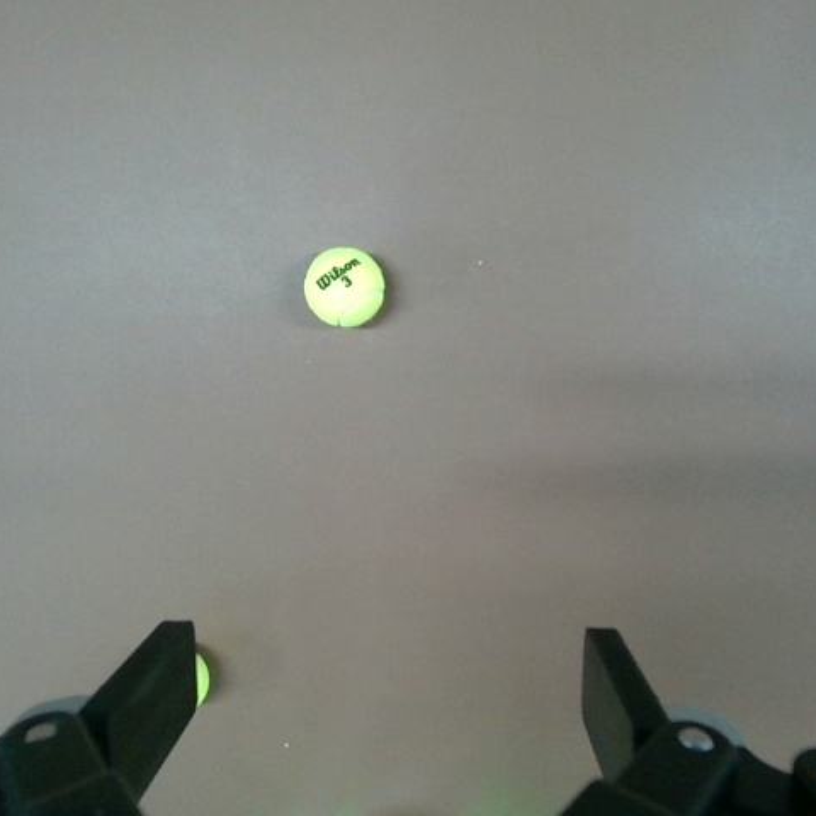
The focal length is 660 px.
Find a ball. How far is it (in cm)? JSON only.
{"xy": [344, 289], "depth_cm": 55.2}
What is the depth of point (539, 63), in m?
0.574
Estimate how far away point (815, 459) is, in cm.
63.0
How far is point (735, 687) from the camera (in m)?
0.671
